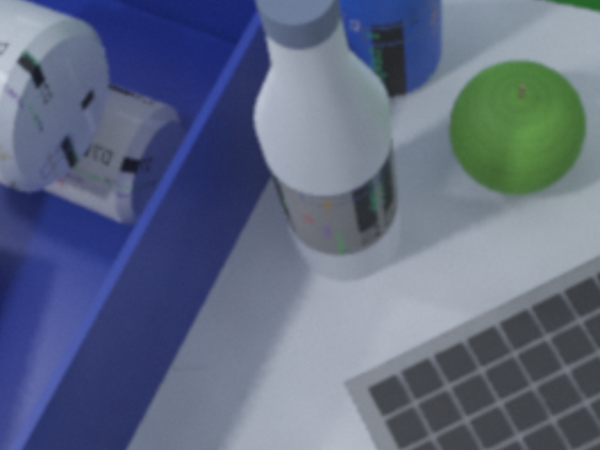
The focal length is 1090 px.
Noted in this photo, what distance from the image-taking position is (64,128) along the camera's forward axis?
0.529m

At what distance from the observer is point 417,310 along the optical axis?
58.5 centimetres

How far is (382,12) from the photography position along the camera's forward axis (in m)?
0.551

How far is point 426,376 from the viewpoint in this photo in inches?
21.77

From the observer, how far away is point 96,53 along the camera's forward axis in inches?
20.90

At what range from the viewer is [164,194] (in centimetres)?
49.6

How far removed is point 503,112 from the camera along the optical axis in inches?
21.72
